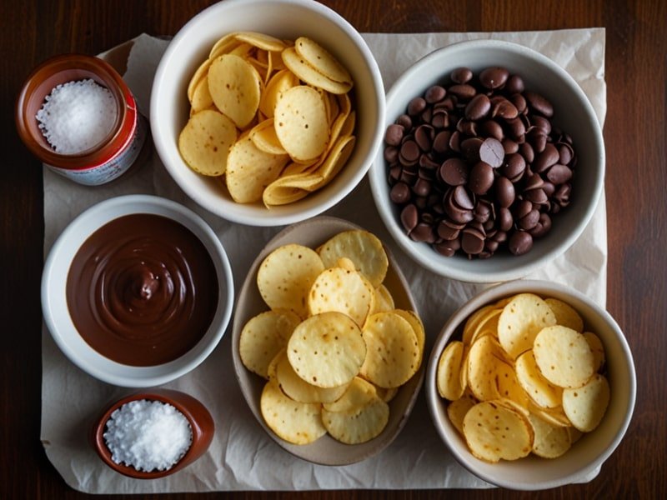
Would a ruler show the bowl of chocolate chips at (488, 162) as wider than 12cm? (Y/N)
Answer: Y
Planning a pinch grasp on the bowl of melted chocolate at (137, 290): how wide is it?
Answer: about 13.4cm
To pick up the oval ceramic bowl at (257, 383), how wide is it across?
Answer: about 13.4cm
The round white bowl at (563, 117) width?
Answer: about 16.1cm
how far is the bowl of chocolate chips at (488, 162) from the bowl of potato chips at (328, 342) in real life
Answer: about 15.9cm
